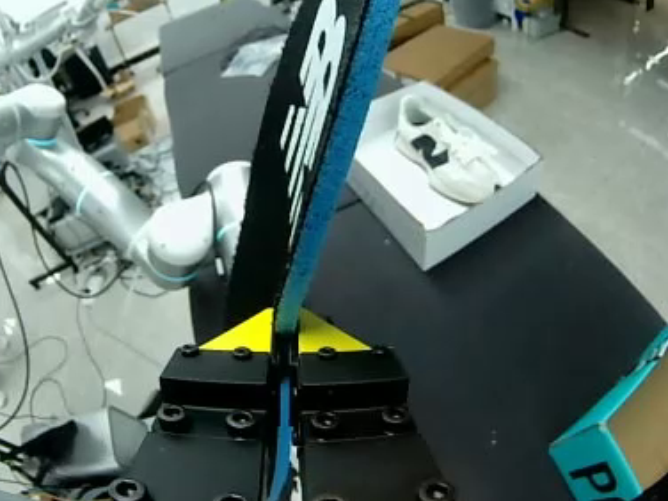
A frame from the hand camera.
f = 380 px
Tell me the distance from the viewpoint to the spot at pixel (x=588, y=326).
It's roughly 50 centimeters from the lens.

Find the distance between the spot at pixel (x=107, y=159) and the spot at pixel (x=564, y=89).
My estimate is 316 centimeters.

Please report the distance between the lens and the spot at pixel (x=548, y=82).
The camera is 221 centimeters from the spot at pixel (x=548, y=82).

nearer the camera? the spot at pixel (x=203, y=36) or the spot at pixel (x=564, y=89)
The spot at pixel (x=203, y=36) is closer to the camera.

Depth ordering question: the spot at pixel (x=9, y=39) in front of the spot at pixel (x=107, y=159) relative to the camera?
yes

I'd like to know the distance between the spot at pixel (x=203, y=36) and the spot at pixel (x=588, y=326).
It comes to 208 centimeters.

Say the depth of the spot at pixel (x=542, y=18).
The depth is 251 centimeters.

